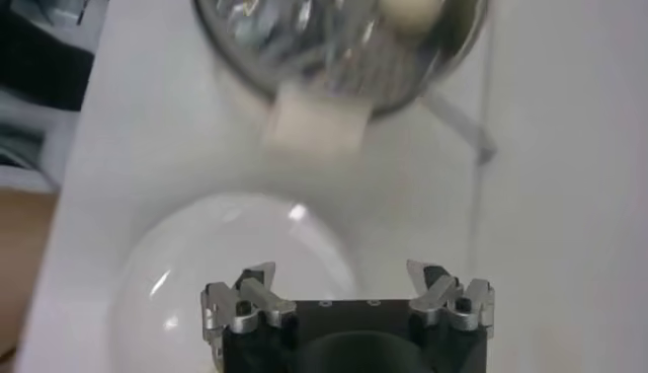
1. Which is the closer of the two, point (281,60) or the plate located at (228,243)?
point (281,60)
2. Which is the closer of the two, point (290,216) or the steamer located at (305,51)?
steamer located at (305,51)
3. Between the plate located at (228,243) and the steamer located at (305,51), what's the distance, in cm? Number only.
26
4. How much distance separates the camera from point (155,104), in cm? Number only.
44
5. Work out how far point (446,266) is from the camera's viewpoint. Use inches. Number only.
21
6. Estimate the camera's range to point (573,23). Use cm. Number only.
64
